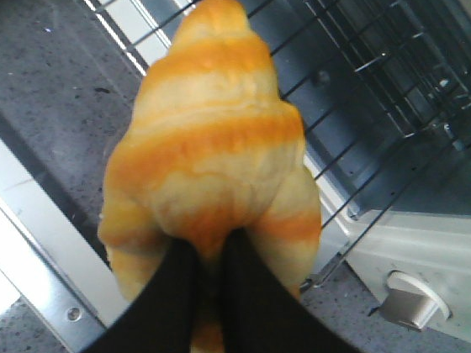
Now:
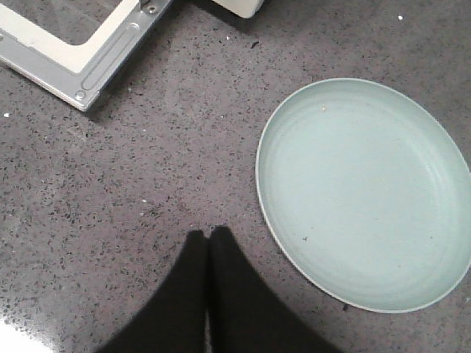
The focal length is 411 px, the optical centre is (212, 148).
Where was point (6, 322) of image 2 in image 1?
out of view
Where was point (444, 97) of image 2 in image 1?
out of view
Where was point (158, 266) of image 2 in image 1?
out of view
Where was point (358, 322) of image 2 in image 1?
out of view
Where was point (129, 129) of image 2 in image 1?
out of view
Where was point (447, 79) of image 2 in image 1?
out of view
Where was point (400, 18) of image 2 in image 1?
out of view
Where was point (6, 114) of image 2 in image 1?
out of view
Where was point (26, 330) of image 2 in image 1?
out of view
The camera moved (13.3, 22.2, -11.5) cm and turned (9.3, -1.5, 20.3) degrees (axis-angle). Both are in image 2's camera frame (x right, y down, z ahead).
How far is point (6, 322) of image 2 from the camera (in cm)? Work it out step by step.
Same point in image 1: out of view, so can't triangulate
Depth ≈ 27.5 cm
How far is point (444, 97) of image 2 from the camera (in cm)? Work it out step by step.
Same point in image 1: out of view, so can't triangulate
Depth ≈ 43.6 cm
